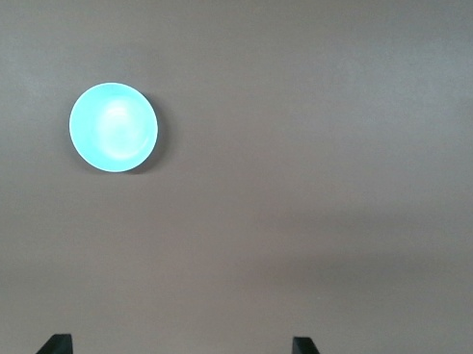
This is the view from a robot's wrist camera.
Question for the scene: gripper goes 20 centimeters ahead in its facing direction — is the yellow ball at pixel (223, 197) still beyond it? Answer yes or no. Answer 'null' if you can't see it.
null
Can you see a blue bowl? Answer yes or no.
yes
